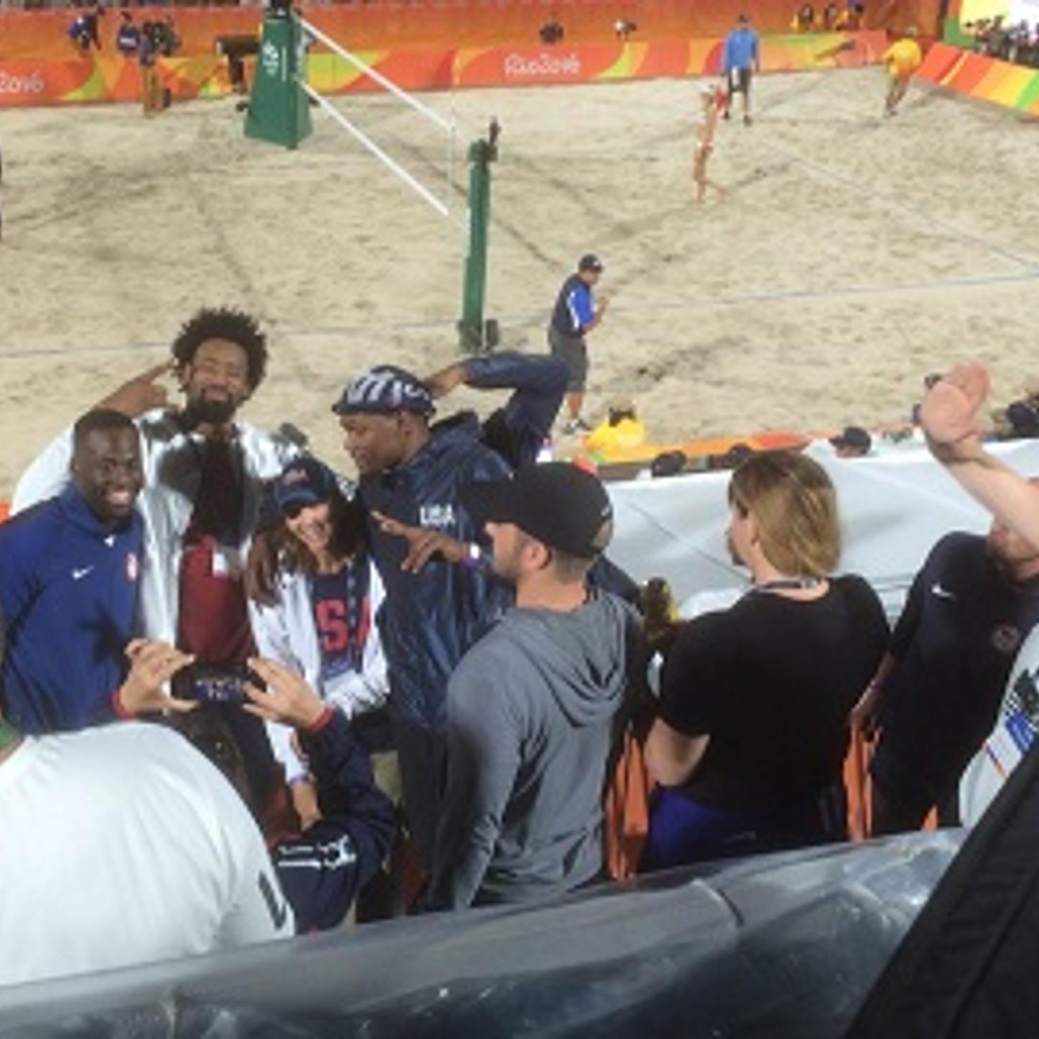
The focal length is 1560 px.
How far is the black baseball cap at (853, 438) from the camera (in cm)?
802.3
